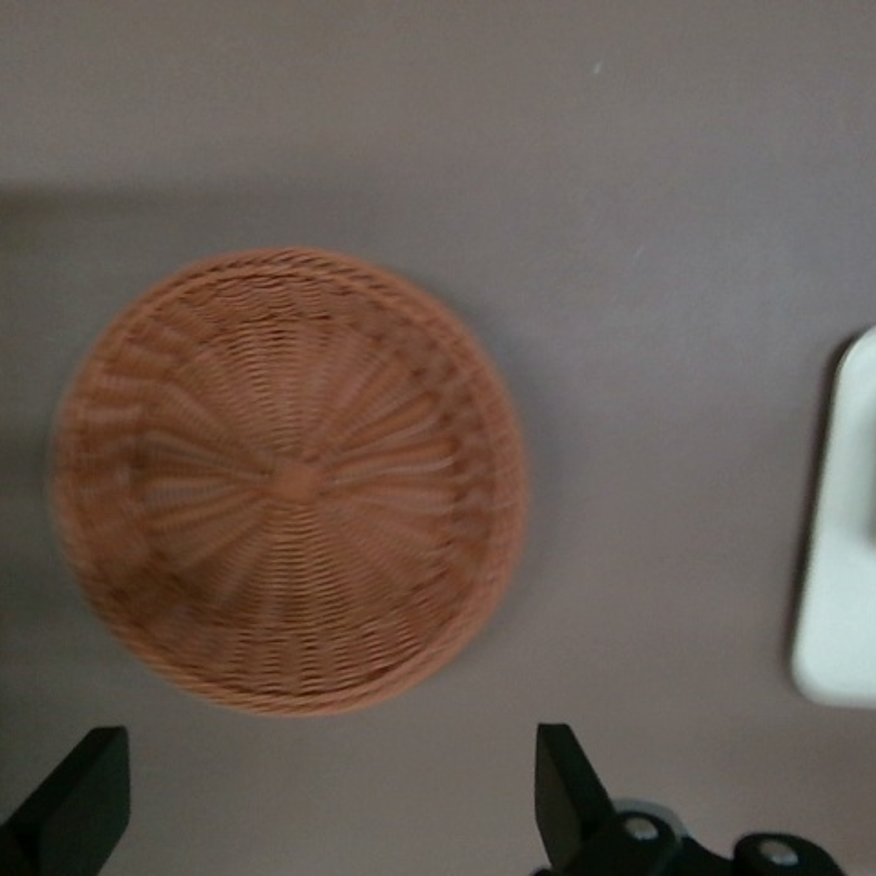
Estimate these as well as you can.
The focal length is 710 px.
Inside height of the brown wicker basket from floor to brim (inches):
1.9
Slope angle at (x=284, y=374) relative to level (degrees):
3
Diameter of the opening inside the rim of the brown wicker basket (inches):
10.8
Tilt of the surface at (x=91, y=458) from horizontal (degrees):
60
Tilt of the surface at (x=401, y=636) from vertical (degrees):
36
